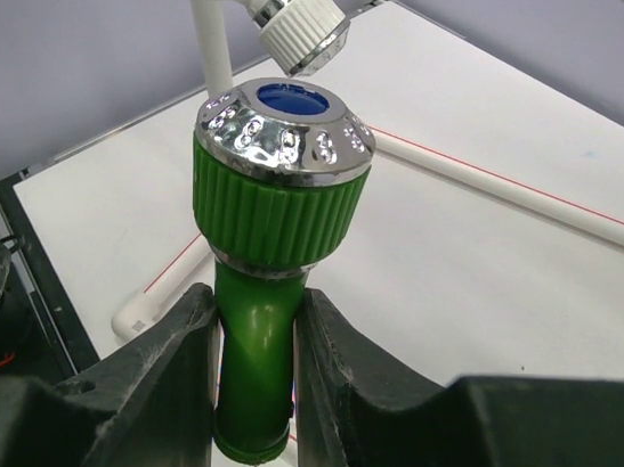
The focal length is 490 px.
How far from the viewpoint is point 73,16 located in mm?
606

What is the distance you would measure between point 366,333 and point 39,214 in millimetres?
443

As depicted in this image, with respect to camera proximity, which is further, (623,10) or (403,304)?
(623,10)

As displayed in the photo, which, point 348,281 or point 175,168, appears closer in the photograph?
point 348,281

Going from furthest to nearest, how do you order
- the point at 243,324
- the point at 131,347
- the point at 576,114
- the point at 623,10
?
the point at 576,114 > the point at 623,10 > the point at 243,324 > the point at 131,347

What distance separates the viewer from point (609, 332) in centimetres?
50.6

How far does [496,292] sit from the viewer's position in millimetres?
533

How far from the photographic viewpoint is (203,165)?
98 mm

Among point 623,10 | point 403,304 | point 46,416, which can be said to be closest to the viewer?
point 46,416

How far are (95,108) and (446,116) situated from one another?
510mm

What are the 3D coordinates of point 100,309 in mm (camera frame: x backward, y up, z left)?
(-528, -85, 235)

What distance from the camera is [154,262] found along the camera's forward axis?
56.4cm

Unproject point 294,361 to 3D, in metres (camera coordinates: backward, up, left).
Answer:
(-0.124, -0.032, 0.005)

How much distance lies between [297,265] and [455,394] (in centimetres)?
7.1

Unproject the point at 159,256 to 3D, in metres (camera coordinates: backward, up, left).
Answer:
(-0.568, -0.028, 0.181)

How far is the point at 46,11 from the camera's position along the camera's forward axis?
58.2 cm

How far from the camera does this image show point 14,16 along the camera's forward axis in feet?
1.838

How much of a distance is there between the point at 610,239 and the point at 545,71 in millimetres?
301

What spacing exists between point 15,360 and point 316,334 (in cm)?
50.4

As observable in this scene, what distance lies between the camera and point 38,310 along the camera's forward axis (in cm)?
52.4

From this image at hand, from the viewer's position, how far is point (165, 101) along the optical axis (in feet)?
2.461

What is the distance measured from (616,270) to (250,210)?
56.2 centimetres

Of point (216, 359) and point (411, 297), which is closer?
point (216, 359)
